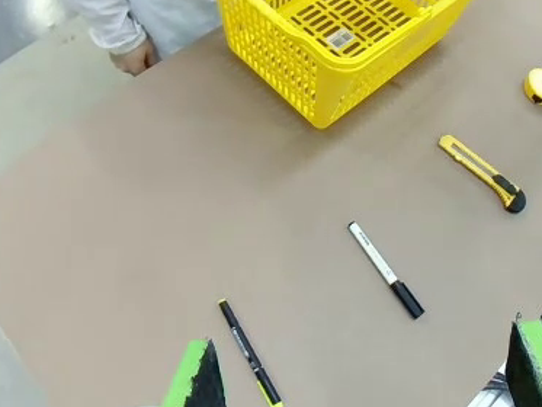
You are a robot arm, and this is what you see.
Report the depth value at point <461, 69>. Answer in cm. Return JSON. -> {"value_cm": 74.4}
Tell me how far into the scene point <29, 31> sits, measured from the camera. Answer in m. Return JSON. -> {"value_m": 1.909}
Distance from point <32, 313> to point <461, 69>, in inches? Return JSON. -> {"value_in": 26.9}
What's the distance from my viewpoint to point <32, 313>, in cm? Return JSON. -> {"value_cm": 56.7}
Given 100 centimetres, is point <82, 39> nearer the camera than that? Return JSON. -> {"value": false}
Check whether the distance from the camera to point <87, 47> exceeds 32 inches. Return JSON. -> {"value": true}
